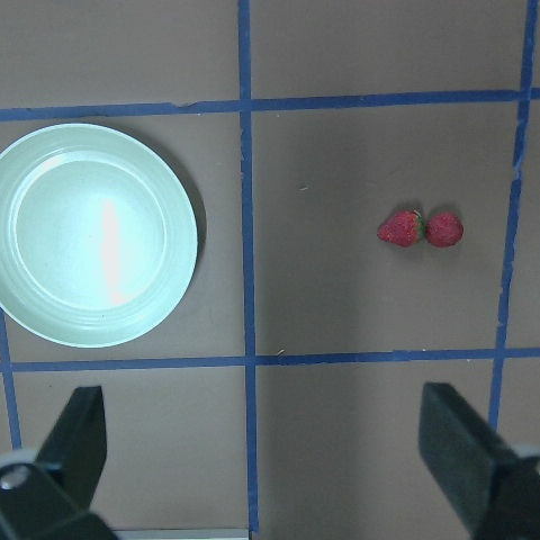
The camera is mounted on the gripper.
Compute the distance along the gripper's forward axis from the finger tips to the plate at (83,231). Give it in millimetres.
324 mm

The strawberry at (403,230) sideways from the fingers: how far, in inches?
right 5.4 in

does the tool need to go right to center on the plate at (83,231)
no

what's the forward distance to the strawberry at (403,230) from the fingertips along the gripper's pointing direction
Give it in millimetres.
306 mm

